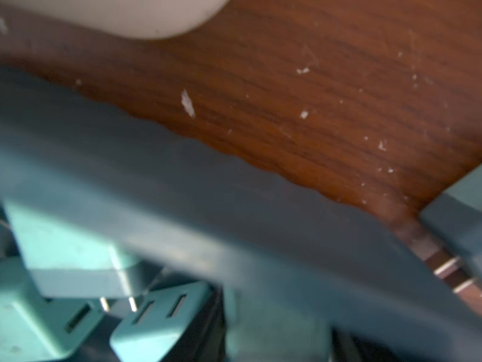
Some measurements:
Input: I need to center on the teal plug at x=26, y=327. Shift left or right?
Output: From what I can see, left.
